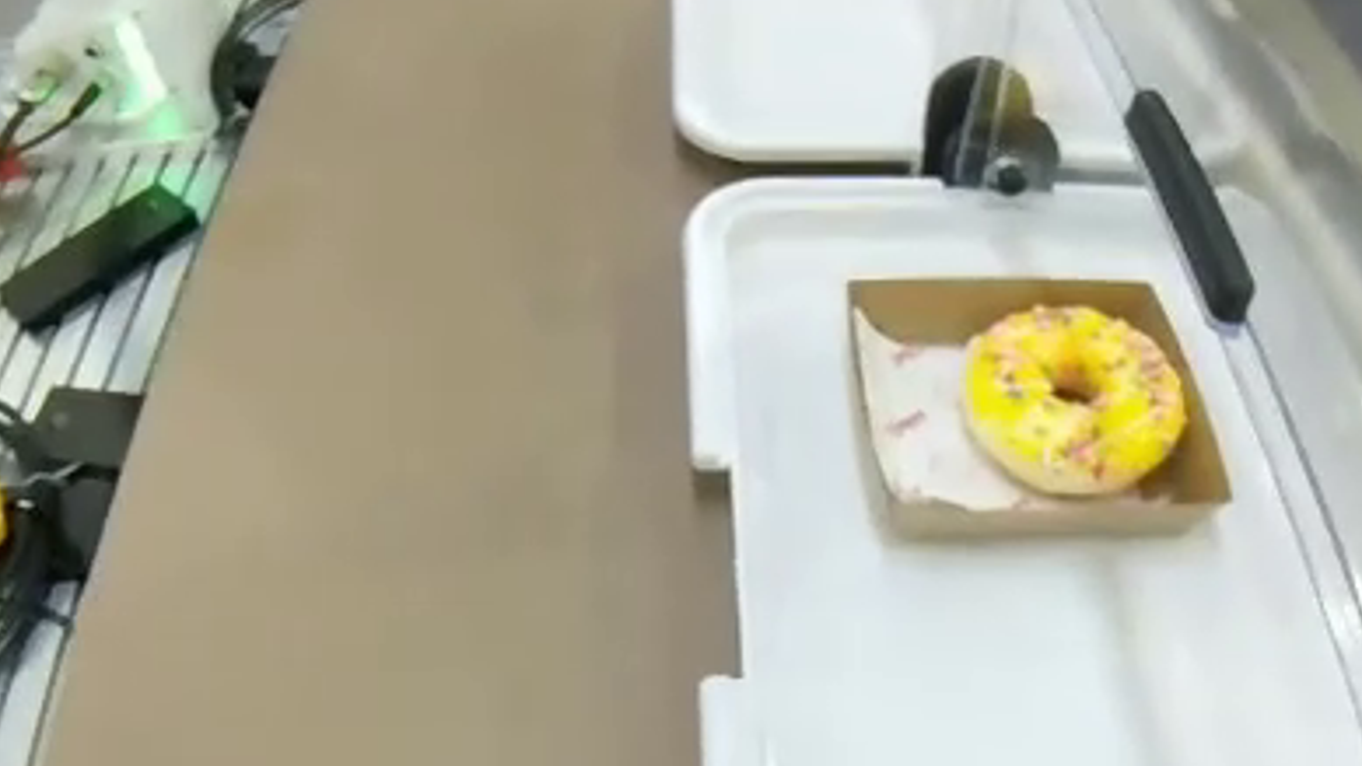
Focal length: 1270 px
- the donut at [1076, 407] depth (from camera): 0.500 m
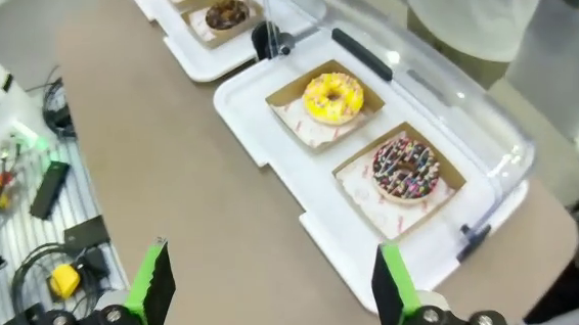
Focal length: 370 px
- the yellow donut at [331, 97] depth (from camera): 0.582 m
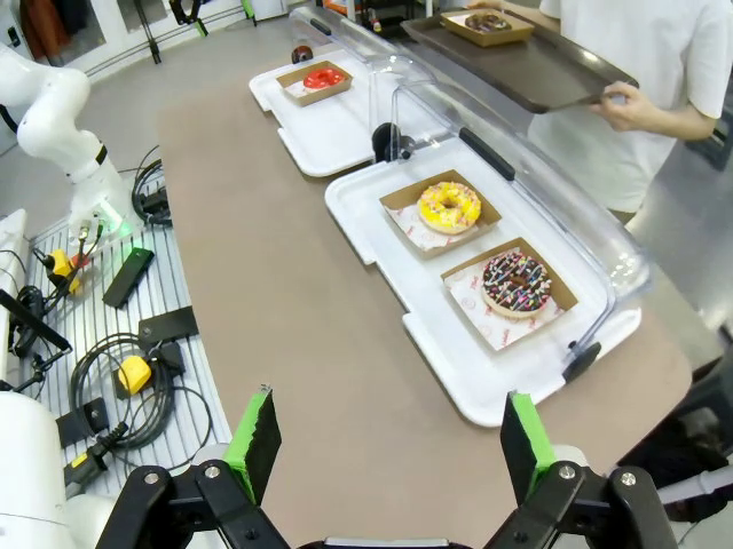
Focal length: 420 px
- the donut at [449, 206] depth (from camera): 0.620 m
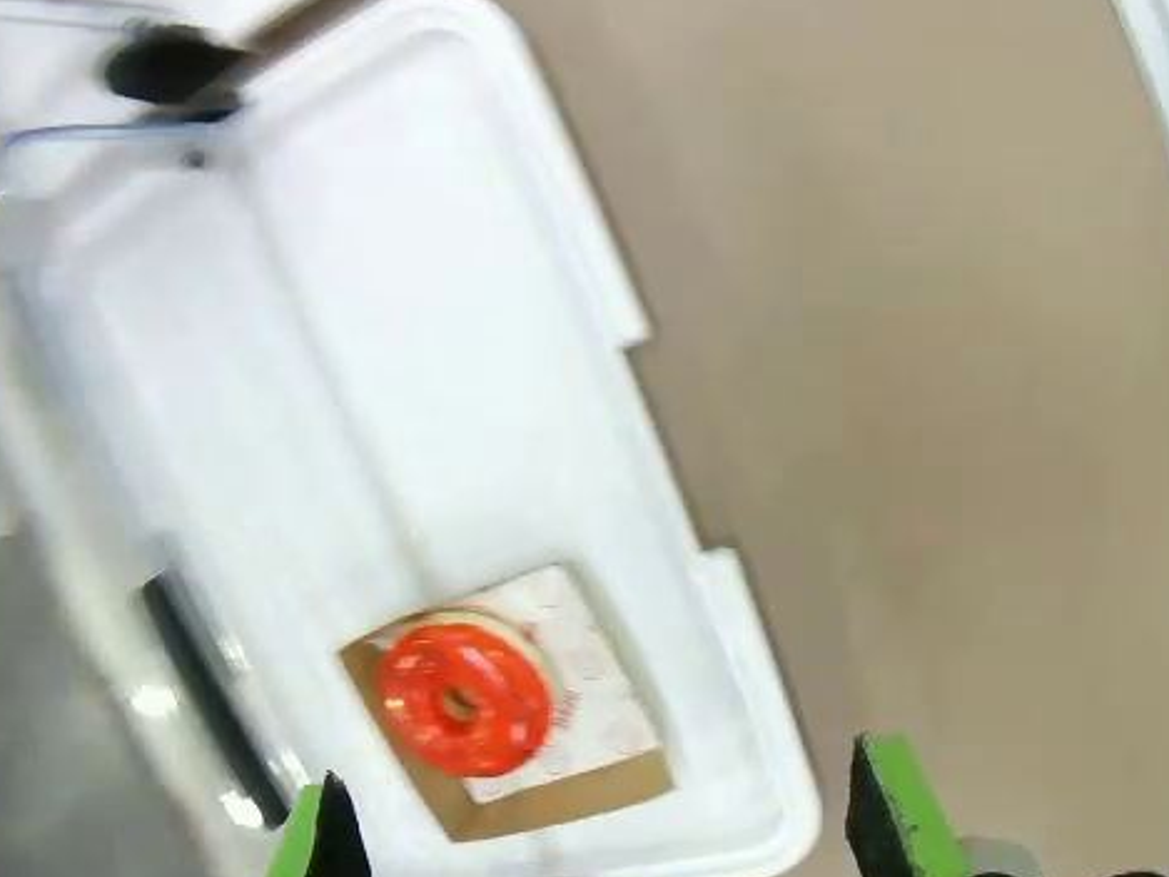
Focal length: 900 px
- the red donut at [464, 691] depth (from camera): 0.444 m
